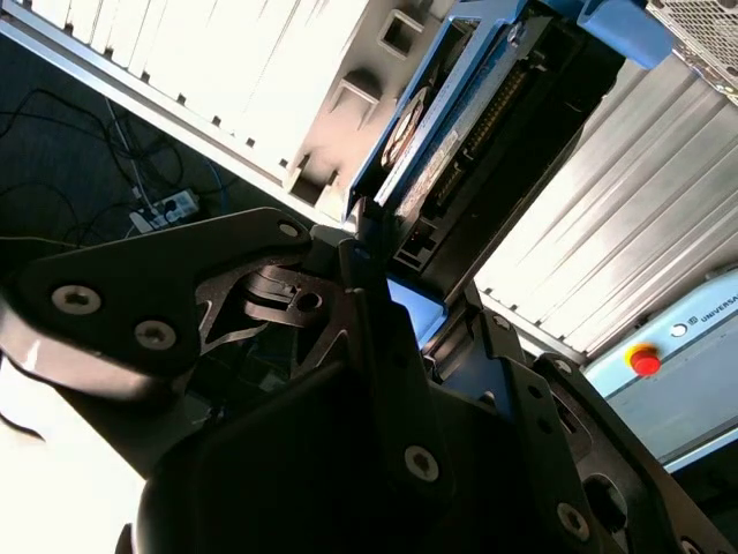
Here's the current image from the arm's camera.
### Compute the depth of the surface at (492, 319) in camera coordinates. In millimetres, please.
129 mm

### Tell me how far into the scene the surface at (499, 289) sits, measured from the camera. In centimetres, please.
55 cm

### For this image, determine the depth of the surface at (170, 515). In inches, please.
2 in

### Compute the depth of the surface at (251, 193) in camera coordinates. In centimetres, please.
141 cm

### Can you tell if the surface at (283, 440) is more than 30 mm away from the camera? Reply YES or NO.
YES

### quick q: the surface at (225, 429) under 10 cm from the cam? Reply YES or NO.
YES

